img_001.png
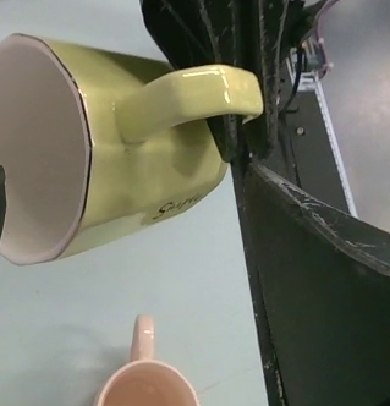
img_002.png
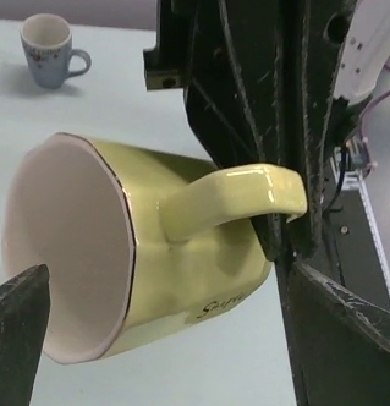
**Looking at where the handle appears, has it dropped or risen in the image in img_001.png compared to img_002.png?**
risen

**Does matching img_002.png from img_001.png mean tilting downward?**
no

